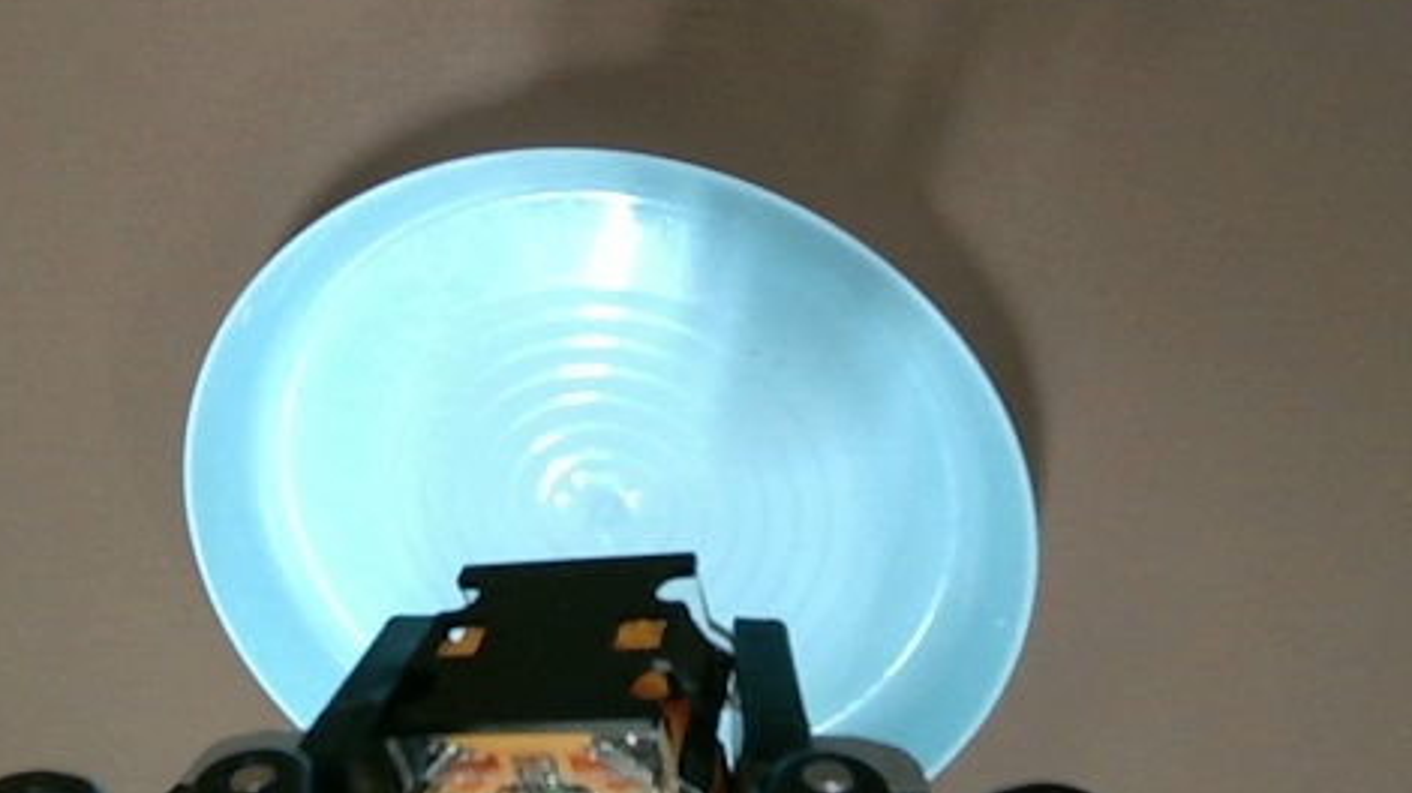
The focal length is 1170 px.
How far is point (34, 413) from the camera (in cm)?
28.1
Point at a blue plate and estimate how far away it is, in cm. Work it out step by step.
Location: (560, 349)
Endpoints: (192, 415), (1027, 483)
Apparent span = sqrt((1027 - 192)**2 + (483 - 415)**2) = 838 px
Physical span ~ 17.7 cm
Distance = focal length * physical span / apparent span = 1170 * 17.7 / 838 = 24.7 cm
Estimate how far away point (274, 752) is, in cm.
11.9
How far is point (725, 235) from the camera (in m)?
0.23
